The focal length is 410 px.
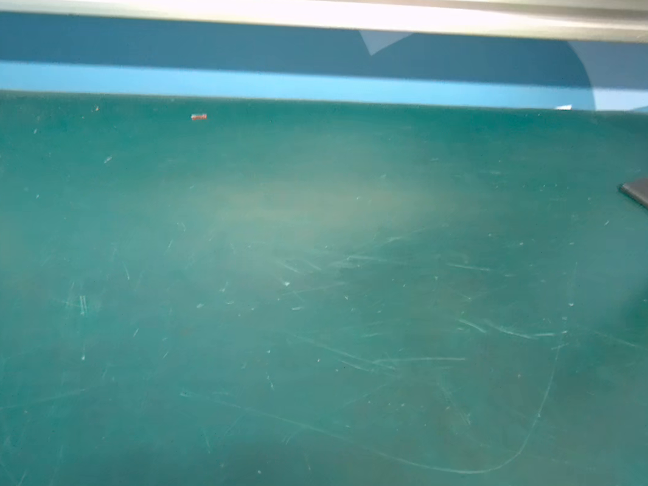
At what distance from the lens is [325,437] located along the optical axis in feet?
0.54

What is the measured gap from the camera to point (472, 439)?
17.6 centimetres

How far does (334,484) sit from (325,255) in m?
0.12

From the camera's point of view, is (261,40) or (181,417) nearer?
(181,417)

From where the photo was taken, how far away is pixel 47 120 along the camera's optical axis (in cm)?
29.7

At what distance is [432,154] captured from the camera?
1.073 ft

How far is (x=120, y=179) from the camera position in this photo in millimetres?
262

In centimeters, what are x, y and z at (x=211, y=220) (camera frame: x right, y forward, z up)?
(-7.0, 24.6, 1.2)

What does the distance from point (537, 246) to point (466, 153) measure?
0.303ft

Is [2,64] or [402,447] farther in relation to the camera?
[2,64]

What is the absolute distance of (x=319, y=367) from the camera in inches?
7.39

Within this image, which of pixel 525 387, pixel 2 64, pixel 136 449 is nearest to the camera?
pixel 136 449

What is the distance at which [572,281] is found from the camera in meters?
0.25

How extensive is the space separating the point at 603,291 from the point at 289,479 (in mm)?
205

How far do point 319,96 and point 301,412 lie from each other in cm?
29.1

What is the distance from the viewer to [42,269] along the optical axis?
0.667ft

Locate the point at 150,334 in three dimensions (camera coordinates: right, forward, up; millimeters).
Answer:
(-84, 186, -42)

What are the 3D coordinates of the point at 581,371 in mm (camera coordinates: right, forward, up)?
(123, 210, -60)

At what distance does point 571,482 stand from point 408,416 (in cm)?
6.6

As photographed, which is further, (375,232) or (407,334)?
(375,232)

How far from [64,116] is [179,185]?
124mm

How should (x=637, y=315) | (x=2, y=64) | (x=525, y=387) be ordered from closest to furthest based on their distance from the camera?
1. (x=525, y=387)
2. (x=637, y=315)
3. (x=2, y=64)

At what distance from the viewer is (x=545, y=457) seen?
0.578 feet
